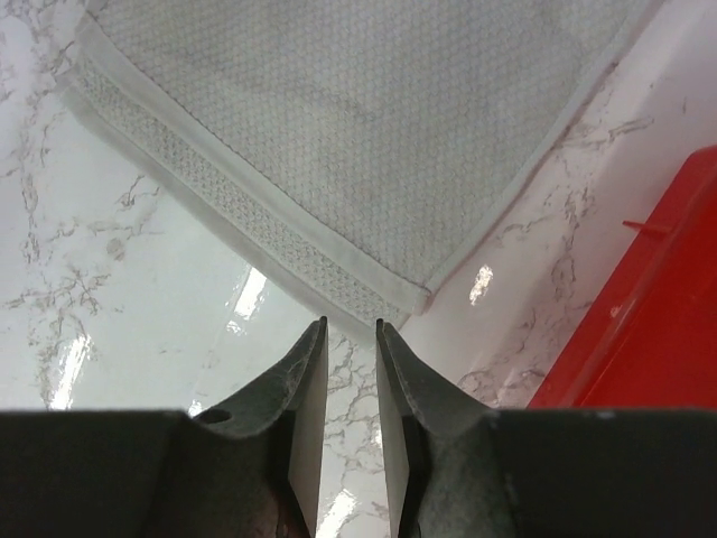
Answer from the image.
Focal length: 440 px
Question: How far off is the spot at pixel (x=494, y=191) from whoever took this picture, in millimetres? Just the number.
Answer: 213

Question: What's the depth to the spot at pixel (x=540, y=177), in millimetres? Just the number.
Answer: 208

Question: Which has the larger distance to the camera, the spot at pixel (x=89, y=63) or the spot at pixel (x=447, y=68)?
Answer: spot at pixel (x=89, y=63)

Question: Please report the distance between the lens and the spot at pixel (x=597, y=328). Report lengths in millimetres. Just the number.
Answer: 192

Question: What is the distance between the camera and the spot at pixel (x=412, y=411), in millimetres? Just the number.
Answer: 74

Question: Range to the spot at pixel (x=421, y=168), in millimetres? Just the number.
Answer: 218

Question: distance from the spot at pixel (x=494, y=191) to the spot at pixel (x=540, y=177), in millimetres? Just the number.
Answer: 22

